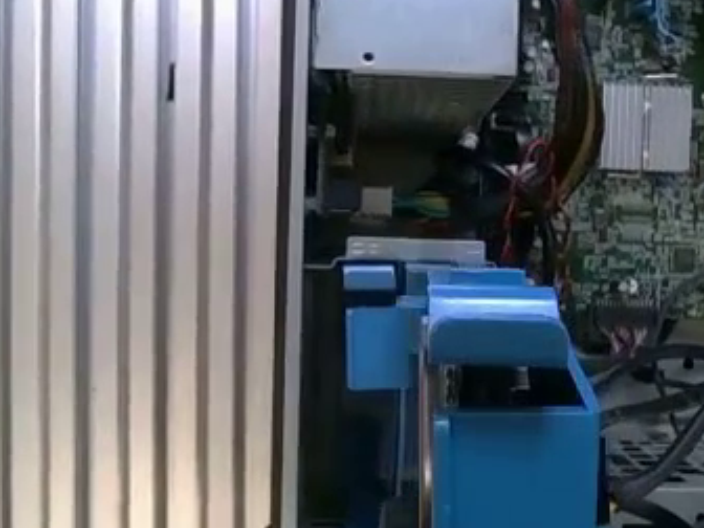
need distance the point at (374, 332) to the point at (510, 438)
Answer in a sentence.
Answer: The real-world distance between the point at (374, 332) and the point at (510, 438) is approximately 6.0 in.
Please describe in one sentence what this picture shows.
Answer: The picture shows the open interior of what appears to be a computer, with a ribbed panel on the left, blue parts at the lower centre, and cables and a green circuit board on the right.
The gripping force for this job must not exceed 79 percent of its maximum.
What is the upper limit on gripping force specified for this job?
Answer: 79 percent of maximum
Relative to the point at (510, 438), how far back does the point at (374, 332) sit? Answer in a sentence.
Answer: Relative to the point at (510, 438), the point at (374, 332) is further back by 6.0 in.
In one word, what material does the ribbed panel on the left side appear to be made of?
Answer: Metal
